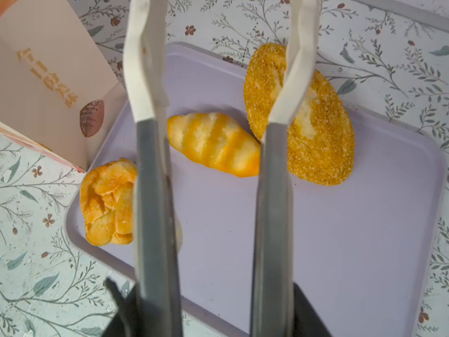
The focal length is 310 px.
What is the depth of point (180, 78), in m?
0.416
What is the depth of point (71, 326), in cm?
33.0
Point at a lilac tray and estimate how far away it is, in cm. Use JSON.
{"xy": [364, 224], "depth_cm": 33.6}
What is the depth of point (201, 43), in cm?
43.8
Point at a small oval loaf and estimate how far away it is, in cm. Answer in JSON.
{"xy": [209, 137], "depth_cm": 34.6}
